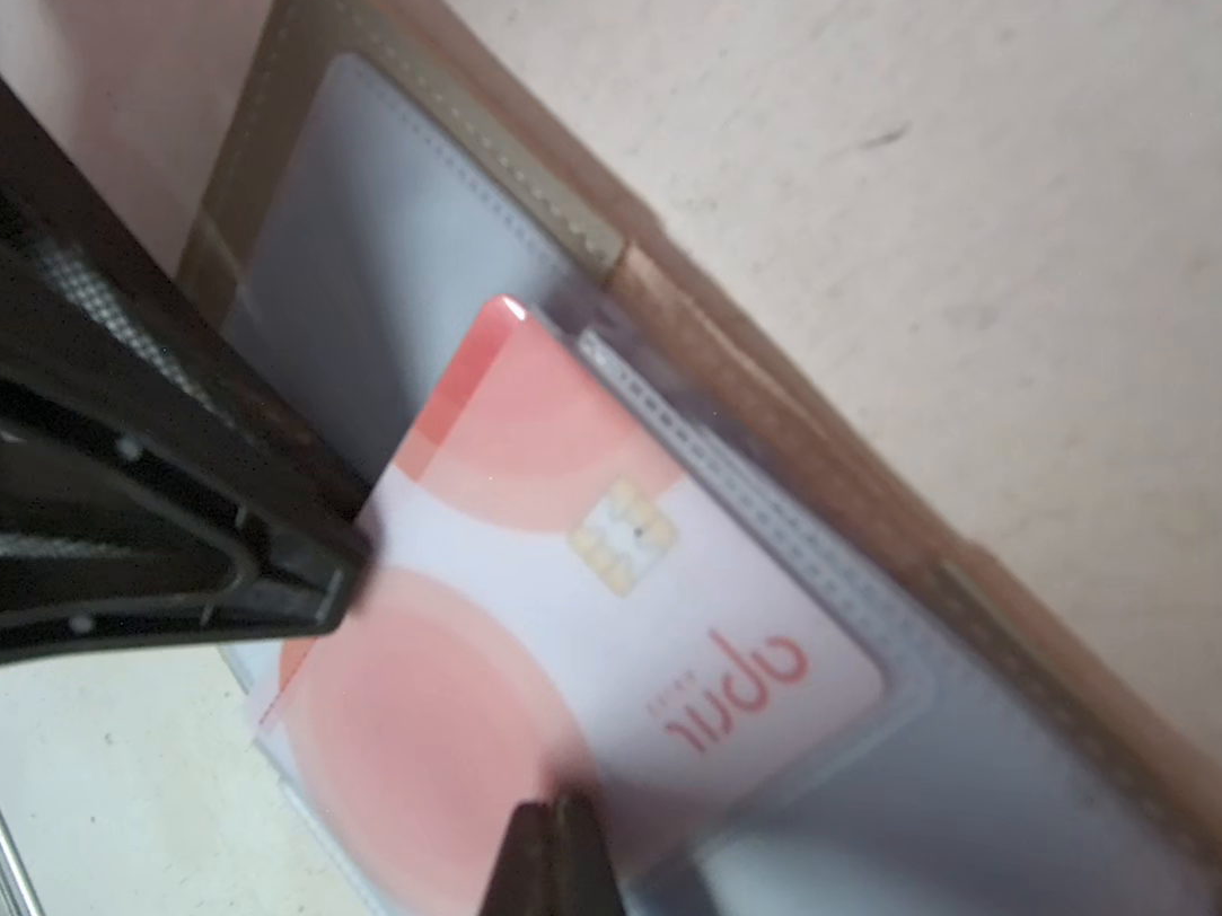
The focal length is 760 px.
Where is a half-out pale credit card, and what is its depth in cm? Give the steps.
Location: (577, 633)
Endpoints: (364, 512), (687, 841)
Size in pixels = sqrt((687 - 364)^2 + (841 - 512)^2) = 461 px
Actual size: about 5.4 cm
Distance from the camera = focal length * actual size / size in pixels = 760 * 5.4 / 461 = 8.9 cm
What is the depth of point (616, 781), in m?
0.087
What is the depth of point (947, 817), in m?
0.068
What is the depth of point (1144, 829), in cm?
6.3
